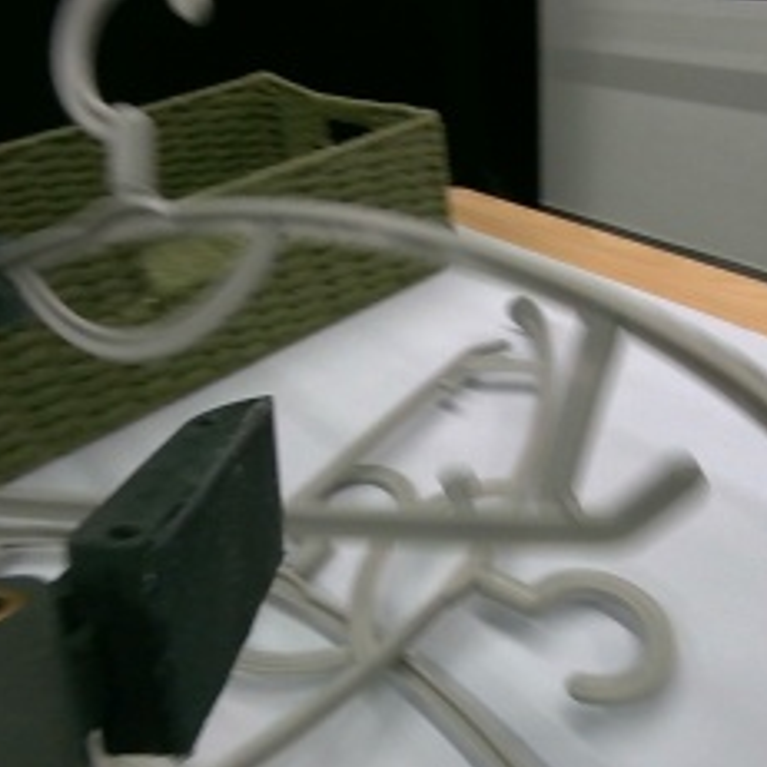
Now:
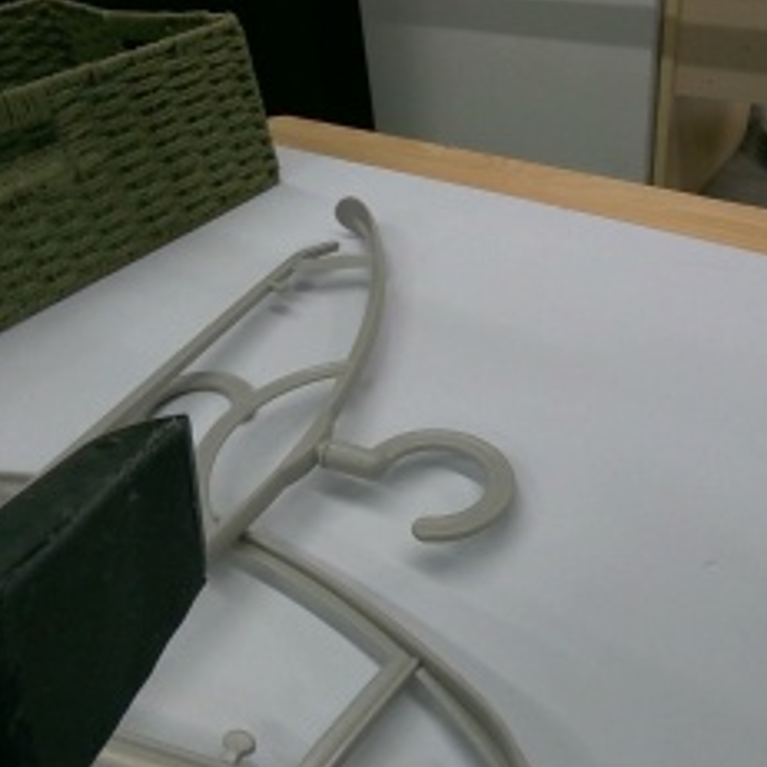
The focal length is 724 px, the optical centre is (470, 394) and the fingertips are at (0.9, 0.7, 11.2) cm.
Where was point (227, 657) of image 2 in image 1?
out of view
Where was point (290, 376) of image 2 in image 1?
[455, 486]
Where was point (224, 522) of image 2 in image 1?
[386, 641]
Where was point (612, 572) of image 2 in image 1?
out of view
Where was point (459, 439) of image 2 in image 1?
[619, 587]
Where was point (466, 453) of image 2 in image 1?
[625, 602]
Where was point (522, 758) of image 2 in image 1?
out of view
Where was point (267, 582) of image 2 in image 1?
[418, 709]
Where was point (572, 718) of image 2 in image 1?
out of view
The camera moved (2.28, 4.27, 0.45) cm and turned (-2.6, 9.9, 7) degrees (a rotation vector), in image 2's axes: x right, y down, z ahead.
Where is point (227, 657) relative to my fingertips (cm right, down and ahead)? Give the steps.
Same point in image 1: out of view, so can't triangulate
Estimated depth ≈ 25.2 cm
Right of the camera = (x - centre x) * depth / focal length = (227 - 470) * 25.2 / 724 = -8.5 cm
Down from the camera = (y - centre y) * depth / focal length = (657 - 394) * 25.2 / 724 = 9.2 cm
From the fingertips = (right, down, depth) - fingertips = (-8.5, 9.2, 25.2) - (0.9, 0.7, 11.2) = (-9.4, 8.5, 14.0) cm
Would the fingertips close on that exact spot? no
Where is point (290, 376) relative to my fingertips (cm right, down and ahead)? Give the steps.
Same point in image 1: (455, 486)
Lens distortion: small
Without the rotation = (455, 486) rotated by (2.6, -9.9, -7) degrees = (338, 463)
Shift in y = 463 - 376 = 87 px
Pixels from centre = 463 - 394 = 69 px
Depth = (focal length * move down - pixels from centre * move ahead) / shift = (724 * 4.27 - 69 * 0.45) / 87 = (3091.48 - 31.05) / 87 = 3060.43 / 87 = 35.2 cm
Right of the camera = (x - centre x) * depth / focal length = (290 - 470) * 35.2 / 724 = -8.8 cm
Down from the camera = (y - centre y) * depth / focal length = (376 - 394) * 35.2 / 724 = -0.9 cm
From the fingertips = (right, down, depth) - fingertips = (-8.8, -0.9, 35.2) - (0.9, 0.7, 11.2) = (-9.7, -1.6, 24.0) cm
Would the fingertips close on that exact spot? no
